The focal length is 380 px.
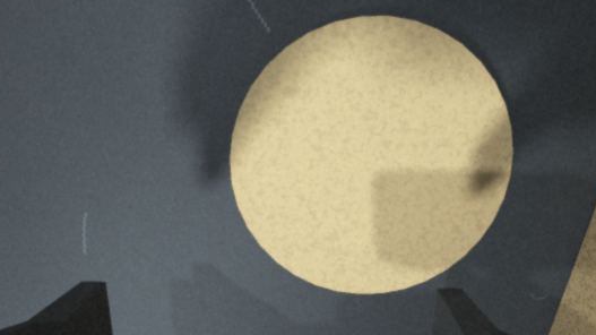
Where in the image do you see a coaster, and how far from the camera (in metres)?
[371,154], 0.124 metres

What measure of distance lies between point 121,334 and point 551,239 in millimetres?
164

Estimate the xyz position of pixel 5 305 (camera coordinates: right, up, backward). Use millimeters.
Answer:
(-107, -51, -143)

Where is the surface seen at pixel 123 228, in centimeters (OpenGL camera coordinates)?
(-6.1, -2.1, -13.6)

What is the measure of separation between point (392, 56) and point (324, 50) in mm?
22

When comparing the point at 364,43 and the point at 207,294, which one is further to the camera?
the point at 207,294

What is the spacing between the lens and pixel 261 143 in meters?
0.124

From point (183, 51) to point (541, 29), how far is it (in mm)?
114

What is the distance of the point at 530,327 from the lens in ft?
0.467

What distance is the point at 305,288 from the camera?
5.51 inches

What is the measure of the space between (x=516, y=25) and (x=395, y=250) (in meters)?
0.084

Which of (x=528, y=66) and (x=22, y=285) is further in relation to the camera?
(x=22, y=285)

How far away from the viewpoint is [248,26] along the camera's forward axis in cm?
12.0

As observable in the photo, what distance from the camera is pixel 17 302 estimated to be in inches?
5.64

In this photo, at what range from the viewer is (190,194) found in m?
0.133

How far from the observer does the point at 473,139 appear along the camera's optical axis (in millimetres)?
123

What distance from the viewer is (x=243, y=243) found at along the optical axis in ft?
0.448
